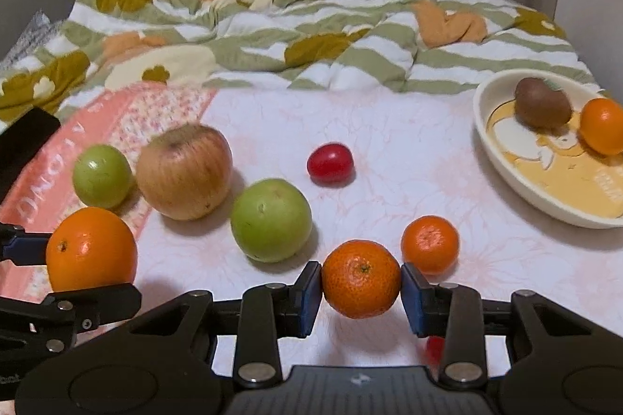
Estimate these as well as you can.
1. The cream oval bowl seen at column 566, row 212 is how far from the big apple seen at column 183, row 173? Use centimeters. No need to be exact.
26 cm
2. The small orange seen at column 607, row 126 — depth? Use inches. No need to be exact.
11 in
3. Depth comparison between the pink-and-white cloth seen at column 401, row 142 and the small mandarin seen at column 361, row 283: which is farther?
the pink-and-white cloth
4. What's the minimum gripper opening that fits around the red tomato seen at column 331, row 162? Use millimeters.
36 mm
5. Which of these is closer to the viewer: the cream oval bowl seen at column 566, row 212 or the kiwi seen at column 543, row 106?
the cream oval bowl
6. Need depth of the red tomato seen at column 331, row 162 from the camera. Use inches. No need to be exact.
10 in
